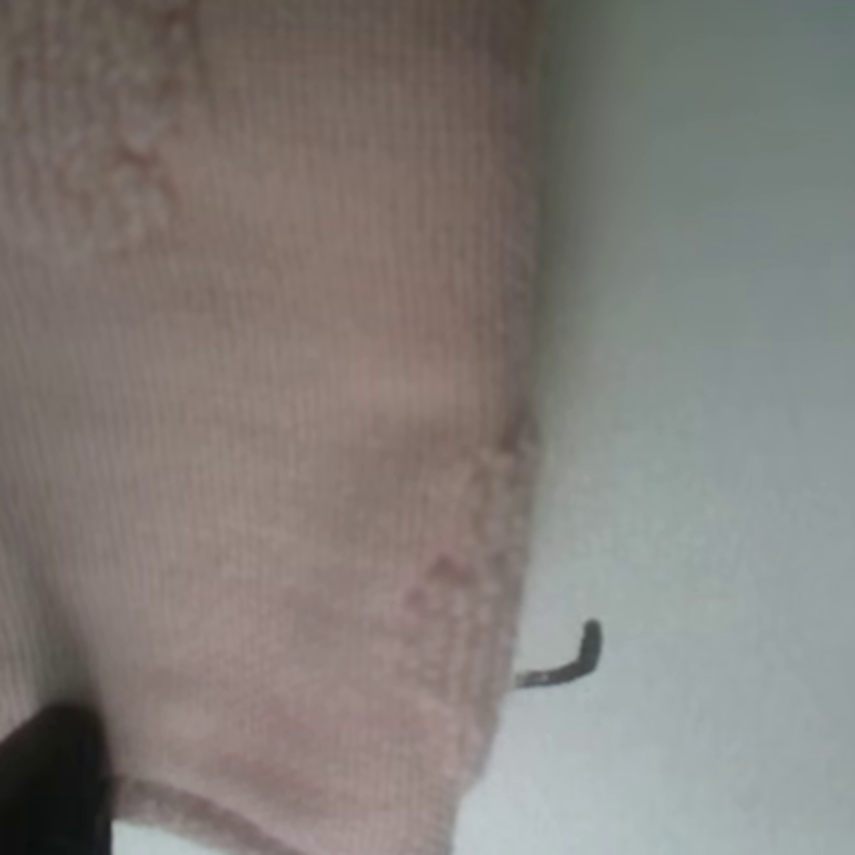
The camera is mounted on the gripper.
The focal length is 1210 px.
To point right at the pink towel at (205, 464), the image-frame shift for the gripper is up.
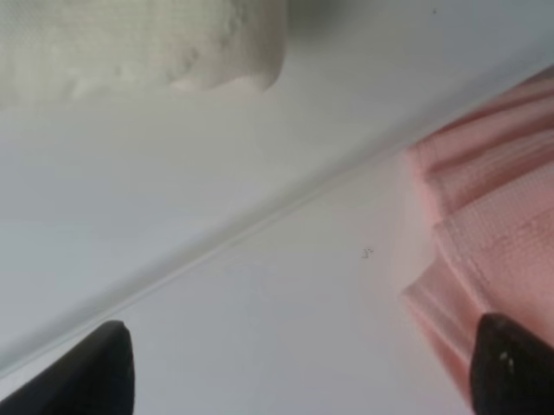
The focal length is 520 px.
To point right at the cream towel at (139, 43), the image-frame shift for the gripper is up.
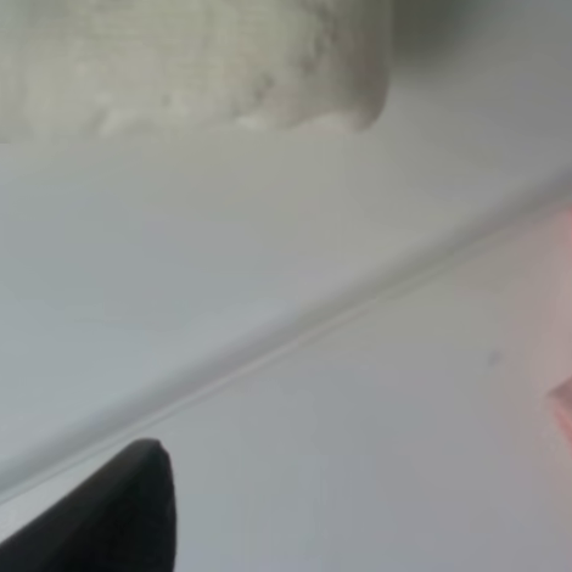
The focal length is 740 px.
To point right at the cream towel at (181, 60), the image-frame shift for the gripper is up.
